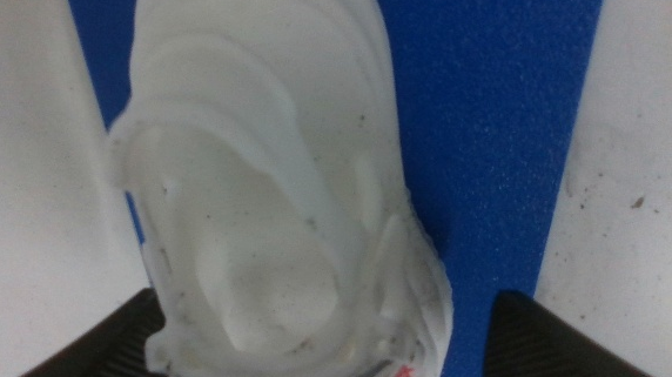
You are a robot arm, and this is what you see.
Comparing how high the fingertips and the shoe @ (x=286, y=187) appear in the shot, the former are lower.
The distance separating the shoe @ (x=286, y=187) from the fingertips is 37 mm.
